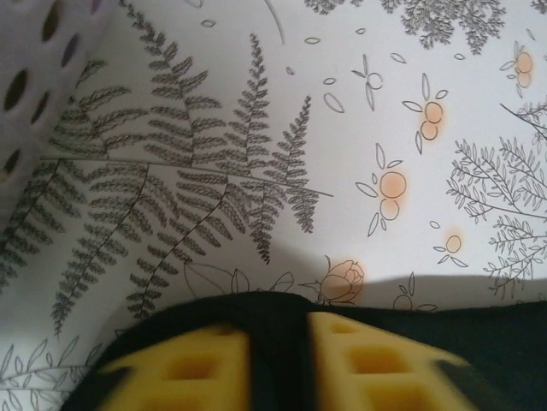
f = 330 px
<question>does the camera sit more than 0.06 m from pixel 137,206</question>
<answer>yes</answer>
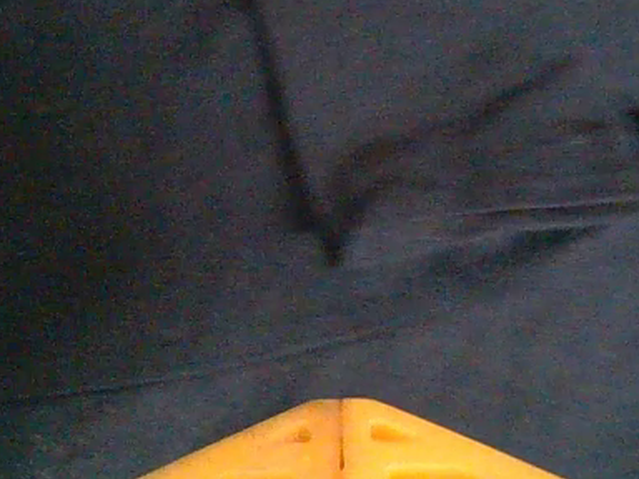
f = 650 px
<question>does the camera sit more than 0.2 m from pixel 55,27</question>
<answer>no</answer>
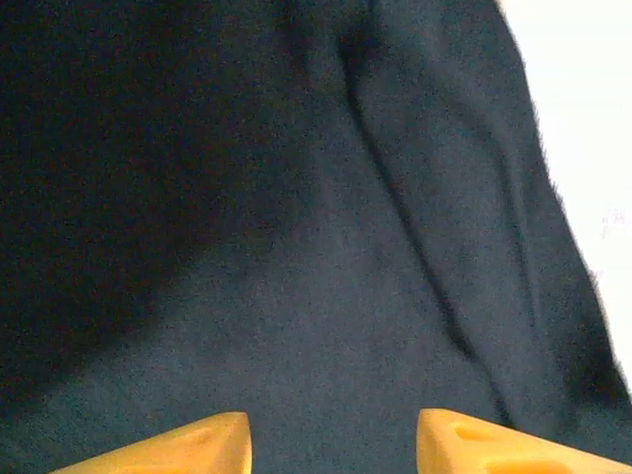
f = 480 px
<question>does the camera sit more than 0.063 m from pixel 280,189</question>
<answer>yes</answer>
